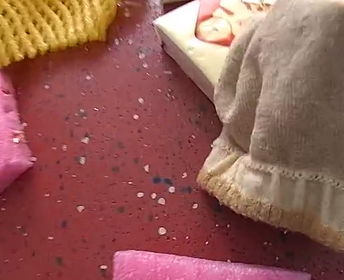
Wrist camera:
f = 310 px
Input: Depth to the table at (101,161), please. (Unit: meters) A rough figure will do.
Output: 0.15 m.
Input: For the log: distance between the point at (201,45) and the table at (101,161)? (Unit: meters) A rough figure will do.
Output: 0.07 m.
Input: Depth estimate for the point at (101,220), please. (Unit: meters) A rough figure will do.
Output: 0.14 m.
